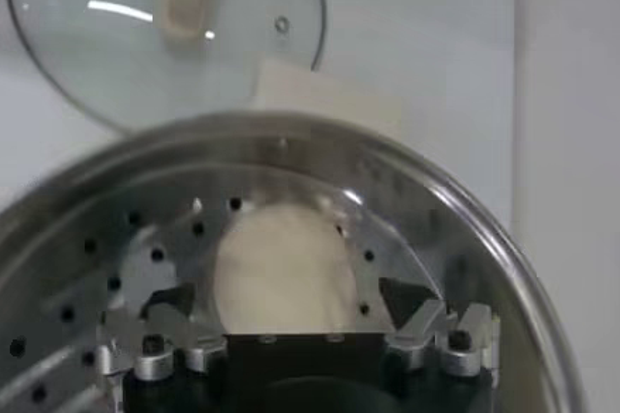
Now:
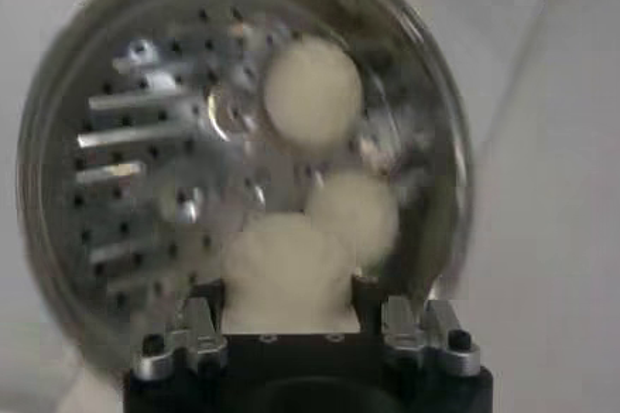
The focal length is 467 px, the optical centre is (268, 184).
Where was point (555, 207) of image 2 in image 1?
out of view
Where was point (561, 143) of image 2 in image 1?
[616, 135]
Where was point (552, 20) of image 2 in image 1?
out of view
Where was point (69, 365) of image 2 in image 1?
out of view
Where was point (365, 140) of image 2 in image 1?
[377, 294]
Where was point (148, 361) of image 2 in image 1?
on the gripper
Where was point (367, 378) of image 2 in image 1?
on the gripper
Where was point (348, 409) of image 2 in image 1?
on the gripper
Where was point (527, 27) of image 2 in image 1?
out of view
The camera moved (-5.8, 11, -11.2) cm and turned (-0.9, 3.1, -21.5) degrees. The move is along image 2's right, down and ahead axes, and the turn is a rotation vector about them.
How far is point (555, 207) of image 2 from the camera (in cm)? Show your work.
Match in image 1: out of view, so can't triangulate
Estimated depth ≈ 50.5 cm
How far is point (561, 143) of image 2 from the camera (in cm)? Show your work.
Match in image 1: (616, 135)
Lens distortion: small
With the camera's turn undone = (616, 135) rotated by (0.9, -3.1, 21.5) degrees = (574, 251)
Shift in y = 251 − 143 = 108 px
Pixels from centre = 251 − 184 = 67 px
Depth = (focal length × move down − pixels from centre × move ahead) ÷ shift = (467 × 11 − 67 × (-11.2)) ÷ 108 = (5137 − (-750.4)) ÷ 108 = 5887.4 ÷ 108 = 54.5 cm
